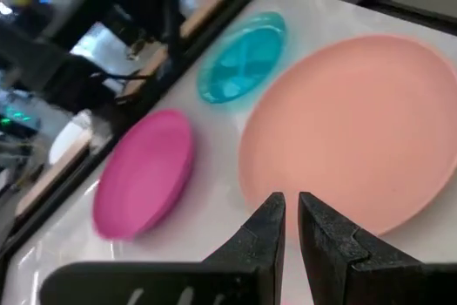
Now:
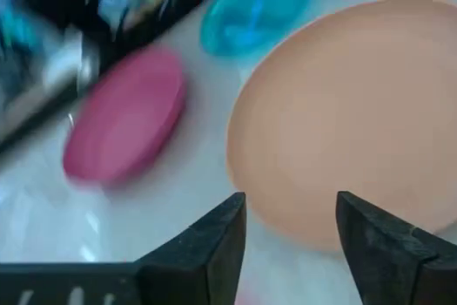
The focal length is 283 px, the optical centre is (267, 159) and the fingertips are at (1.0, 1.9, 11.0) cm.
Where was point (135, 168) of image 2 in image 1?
[162, 216]
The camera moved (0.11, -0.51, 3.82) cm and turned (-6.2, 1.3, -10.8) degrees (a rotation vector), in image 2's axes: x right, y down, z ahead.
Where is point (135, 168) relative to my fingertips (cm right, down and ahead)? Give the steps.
Match in image 1: (162, 216)
Lens distortion: small
Corrected for the turn = (162, 216) rotated by (6.2, -1.3, 10.8) degrees = (150, 164)
Parallax in x = 150 - 135 = 15 px
Pixels from centre = 150 - 267 = -117 px
Depth = (focal length * move right - pixels from centre * move ahead) / parallax = (283 * 0.11 - (-117) * 3.82) / 15 = (31.13 - (-446.94)) / 15 = 478.07 / 15 = 31.9 cm
Right of the camera = (x - centre x) * depth / focal length = (135 - 267) * 31.9 / 283 = -14.9 cm
Down from the camera = (y - centre y) * depth / focal length = (168 - 159) * 31.9 / 283 = 1.0 cm
From the fingertips = (right, down, depth) - fingertips = (-14.9, 1.0, 31.9) - (1.0, 1.9, 11.0) = (-15.9, -0.9, 20.9) cm
Is that point where the fingertips would close? no
